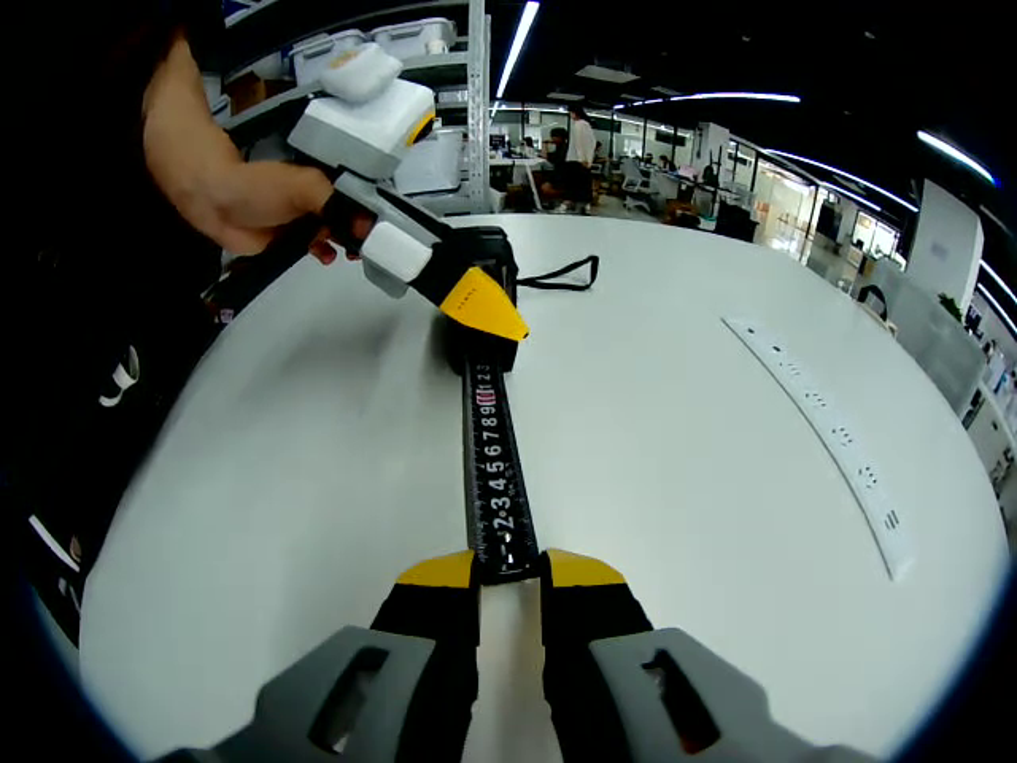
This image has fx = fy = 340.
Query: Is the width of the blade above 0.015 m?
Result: Yes
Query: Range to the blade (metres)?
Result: It's about 0.151 m away.
